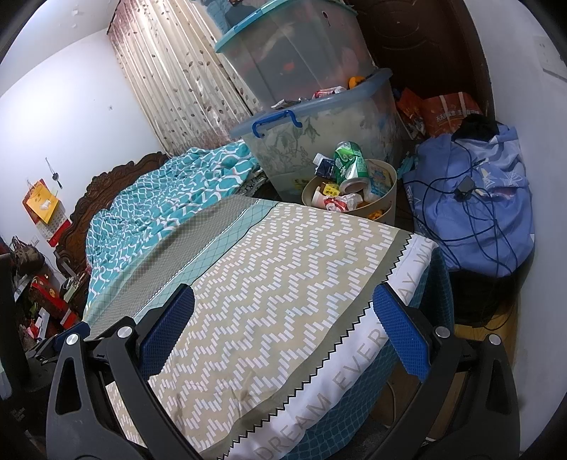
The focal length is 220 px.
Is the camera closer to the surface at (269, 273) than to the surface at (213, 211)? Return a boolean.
true
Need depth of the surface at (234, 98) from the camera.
1.305 m
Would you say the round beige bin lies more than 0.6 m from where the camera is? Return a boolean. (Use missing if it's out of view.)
false
